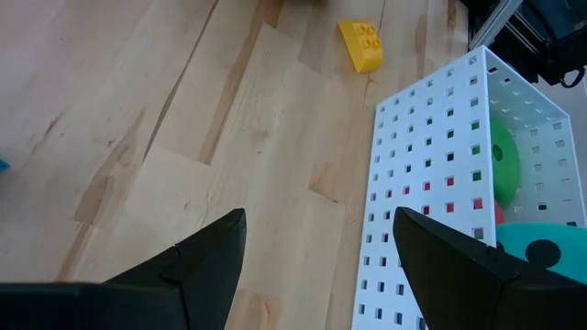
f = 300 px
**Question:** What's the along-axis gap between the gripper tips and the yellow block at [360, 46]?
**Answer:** Around 24.9 centimeters to go.

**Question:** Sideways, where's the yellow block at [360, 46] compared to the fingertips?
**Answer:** 5.9 centimeters right to line up with the yellow block at [360, 46].

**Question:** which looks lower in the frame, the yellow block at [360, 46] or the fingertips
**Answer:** In the frame, the fingertips appear lower than the yellow block at [360, 46].

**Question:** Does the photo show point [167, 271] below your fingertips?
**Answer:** Yes.

